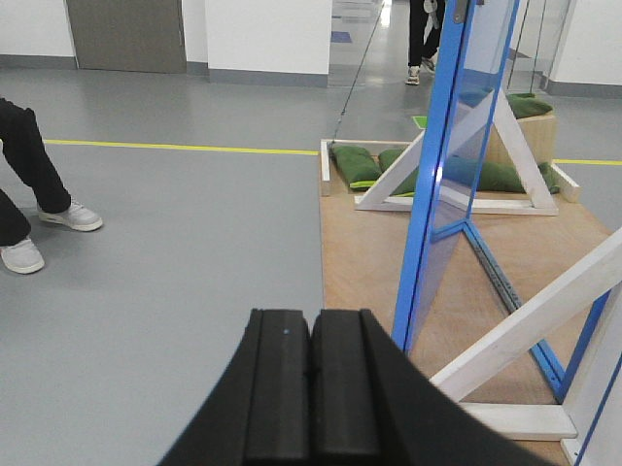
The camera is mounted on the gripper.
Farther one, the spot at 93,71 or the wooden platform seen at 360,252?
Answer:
the spot at 93,71
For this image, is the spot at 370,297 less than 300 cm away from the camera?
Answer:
yep
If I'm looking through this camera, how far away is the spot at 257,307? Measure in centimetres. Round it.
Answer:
approx. 153 cm
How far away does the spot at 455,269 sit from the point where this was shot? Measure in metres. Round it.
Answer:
approx. 1.75 m
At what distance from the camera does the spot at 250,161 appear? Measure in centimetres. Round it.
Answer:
approx. 259 cm
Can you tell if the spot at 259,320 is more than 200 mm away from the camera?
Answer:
nope
